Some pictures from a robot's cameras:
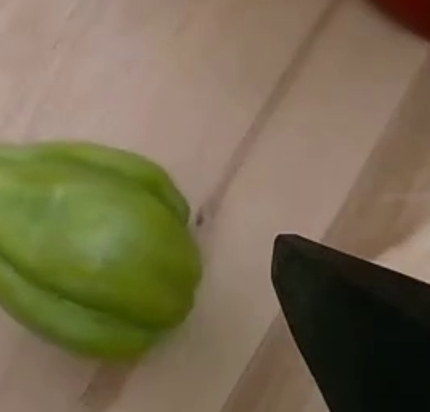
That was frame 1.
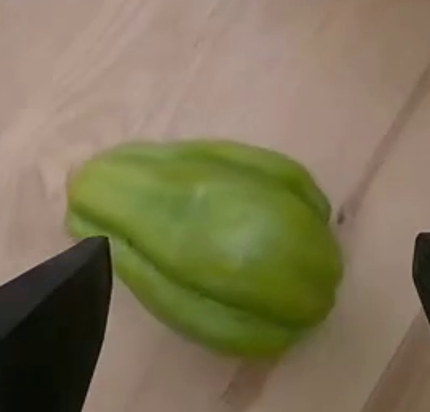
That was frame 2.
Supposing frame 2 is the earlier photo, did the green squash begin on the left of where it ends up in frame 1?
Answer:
No.
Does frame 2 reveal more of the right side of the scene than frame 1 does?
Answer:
No.
